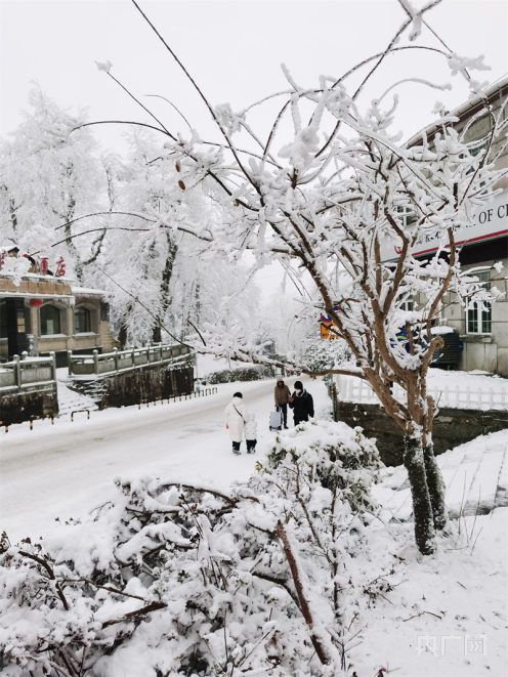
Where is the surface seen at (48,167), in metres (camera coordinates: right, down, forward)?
(-13.78, -11.47, 27.92)

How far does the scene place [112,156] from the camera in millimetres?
32562

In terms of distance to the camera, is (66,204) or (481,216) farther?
(66,204)

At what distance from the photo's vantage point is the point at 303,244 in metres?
3.05

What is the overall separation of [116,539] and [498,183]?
12636 millimetres

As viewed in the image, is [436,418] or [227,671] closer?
[227,671]

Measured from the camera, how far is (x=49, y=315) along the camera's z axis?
94.3 ft

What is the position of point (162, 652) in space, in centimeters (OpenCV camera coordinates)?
(-56, 192, 254)

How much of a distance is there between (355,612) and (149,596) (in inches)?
55.8

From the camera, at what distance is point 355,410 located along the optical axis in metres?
10.5

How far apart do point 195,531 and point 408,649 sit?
5.36 feet

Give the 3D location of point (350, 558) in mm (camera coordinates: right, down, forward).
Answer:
(824, 1875, 3543)

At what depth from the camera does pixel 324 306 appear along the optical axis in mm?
3799

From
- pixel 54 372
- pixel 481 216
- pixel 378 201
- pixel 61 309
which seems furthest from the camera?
pixel 61 309

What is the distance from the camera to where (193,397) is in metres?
25.2

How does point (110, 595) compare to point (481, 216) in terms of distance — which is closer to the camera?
point (110, 595)

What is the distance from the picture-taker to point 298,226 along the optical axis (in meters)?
2.78

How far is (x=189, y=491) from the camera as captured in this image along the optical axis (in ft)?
12.0

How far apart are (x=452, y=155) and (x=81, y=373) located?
20377mm

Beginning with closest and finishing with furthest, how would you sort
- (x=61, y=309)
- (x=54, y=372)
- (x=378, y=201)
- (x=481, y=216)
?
(x=378, y=201)
(x=481, y=216)
(x=54, y=372)
(x=61, y=309)

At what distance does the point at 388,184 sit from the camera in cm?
284

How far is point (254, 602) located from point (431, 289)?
9.81 feet

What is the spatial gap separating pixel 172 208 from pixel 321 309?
1.63 metres
